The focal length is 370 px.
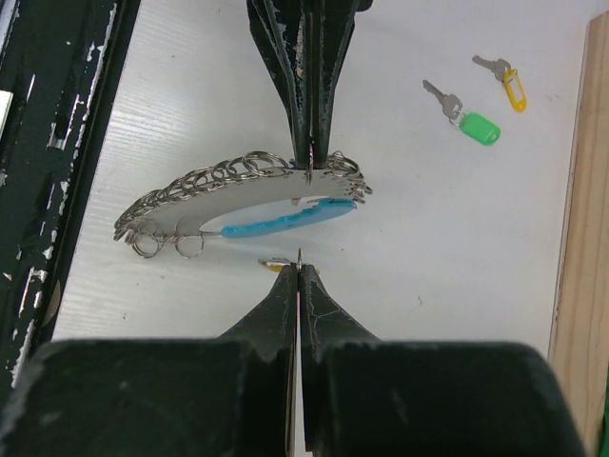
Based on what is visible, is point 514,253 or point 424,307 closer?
point 424,307

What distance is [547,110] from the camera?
0.43 metres

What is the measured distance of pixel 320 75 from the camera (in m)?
0.14

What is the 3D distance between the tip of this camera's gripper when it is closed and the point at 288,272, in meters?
0.02

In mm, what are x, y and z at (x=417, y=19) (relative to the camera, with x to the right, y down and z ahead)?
(116, -216, 378)

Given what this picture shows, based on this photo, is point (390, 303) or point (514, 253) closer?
point (390, 303)

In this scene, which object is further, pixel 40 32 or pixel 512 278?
pixel 512 278

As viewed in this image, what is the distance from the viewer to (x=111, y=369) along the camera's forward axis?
1.26 inches

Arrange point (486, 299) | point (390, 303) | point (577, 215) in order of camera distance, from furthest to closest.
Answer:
point (577, 215)
point (486, 299)
point (390, 303)

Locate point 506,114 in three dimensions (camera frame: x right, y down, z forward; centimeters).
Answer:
(22.7, -12.9, 41.3)

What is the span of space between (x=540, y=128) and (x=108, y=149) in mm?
454

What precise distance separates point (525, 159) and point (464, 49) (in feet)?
0.46

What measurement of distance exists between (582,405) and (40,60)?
57.4 cm

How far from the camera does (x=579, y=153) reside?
43.5cm

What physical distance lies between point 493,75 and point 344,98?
0.619 ft

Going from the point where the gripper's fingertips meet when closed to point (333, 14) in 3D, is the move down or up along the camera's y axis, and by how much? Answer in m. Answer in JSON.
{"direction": "up", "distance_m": 0.093}

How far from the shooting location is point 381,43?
1.191ft

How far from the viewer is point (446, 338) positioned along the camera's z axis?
0.38 metres

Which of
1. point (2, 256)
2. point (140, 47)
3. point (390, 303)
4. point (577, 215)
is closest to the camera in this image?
point (2, 256)

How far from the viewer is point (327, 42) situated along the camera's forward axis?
13.5 cm

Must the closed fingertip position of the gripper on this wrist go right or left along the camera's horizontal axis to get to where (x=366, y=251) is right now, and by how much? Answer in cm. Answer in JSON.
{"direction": "right", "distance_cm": 6.0}

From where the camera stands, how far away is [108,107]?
0.28 m

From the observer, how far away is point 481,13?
407 mm

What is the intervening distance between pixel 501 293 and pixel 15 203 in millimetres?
450

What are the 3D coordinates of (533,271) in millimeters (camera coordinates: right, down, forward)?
(259, 48, 417)

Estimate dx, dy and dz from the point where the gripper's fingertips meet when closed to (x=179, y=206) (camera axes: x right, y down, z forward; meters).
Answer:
(-0.067, -0.030, 0.055)

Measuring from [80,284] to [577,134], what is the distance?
546 mm
